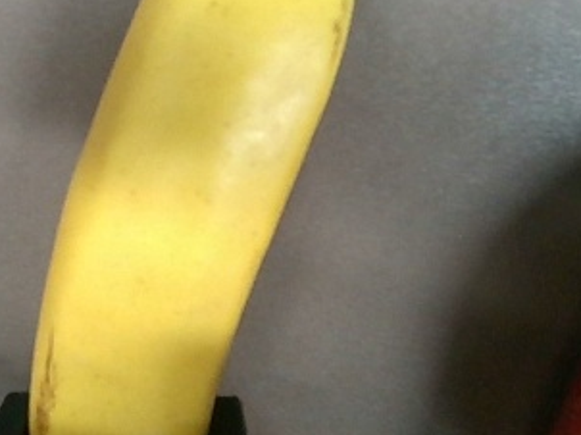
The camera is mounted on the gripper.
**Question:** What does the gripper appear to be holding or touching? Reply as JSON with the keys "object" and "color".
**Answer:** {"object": "banana", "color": "yellow"}

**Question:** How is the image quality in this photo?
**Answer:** The image is somewhat soft and grainy, with a bright shine in places and a dark shadow on the right.

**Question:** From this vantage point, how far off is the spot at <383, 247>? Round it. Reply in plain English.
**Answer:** From where the picture was taken, the spot at <383, 247> is about 17 cm away.

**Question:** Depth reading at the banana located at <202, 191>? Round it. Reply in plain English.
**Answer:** From the lens, the banana located at <202, 191> is about 12 cm away.

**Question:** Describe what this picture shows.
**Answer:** A close-up of a yellow banana in front of a plain grey surface, with dark gripper tips at the bottom edge and a bit of something red in the lower right corner.

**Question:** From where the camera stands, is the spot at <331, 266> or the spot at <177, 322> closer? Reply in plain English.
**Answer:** Of the two, the spot at <331, 266> and the spot at <177, 322>, the one nearest the camera is the spot at <177, 322>.

